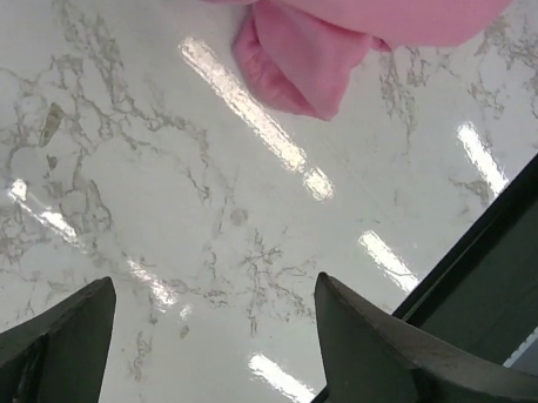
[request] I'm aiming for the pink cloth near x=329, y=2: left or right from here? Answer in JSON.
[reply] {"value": "right"}
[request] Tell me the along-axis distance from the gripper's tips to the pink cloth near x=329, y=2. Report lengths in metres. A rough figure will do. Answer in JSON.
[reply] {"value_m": 0.15}
